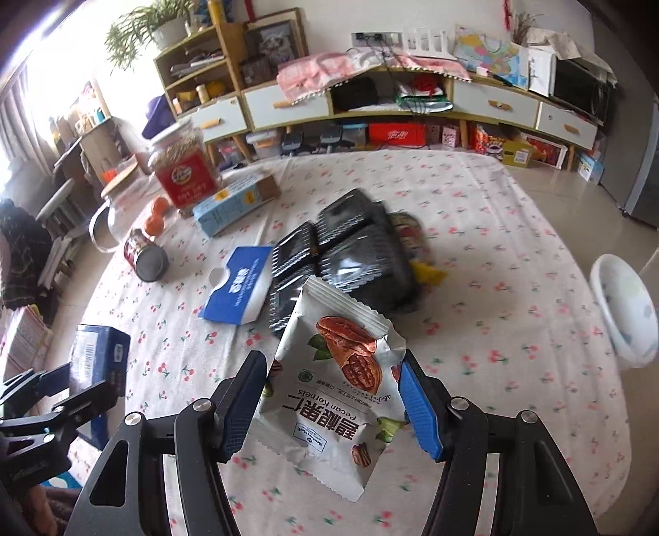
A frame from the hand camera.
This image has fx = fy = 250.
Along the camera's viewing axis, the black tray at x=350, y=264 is 16.1 cm out.
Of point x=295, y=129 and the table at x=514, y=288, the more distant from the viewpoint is point x=295, y=129.
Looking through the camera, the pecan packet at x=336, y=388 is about 11.3 cm away.
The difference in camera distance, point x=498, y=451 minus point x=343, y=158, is -33.3 cm.
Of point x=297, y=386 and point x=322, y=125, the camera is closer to point x=297, y=386.
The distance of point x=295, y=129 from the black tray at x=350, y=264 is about 115.1 cm.
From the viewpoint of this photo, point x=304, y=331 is 10.5 cm away.
